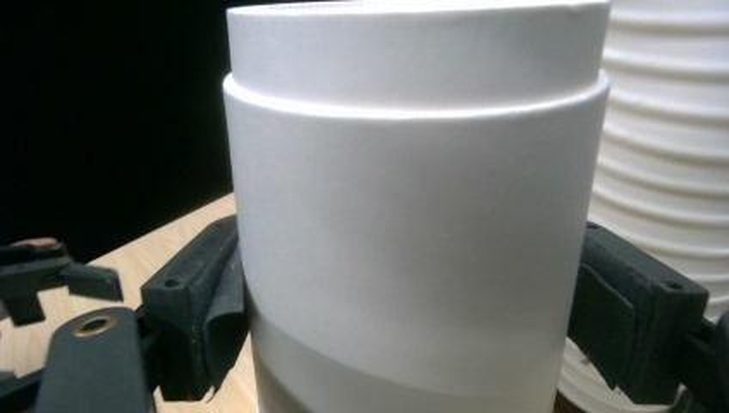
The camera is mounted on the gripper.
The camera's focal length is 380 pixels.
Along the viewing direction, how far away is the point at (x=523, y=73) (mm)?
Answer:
43 mm
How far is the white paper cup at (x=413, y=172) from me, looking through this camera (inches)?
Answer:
1.7 in
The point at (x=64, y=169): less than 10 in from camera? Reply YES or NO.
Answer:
NO
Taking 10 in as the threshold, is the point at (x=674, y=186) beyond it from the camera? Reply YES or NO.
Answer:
NO
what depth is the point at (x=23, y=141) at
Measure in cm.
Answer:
62.1 cm
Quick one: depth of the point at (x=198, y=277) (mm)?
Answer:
66 mm
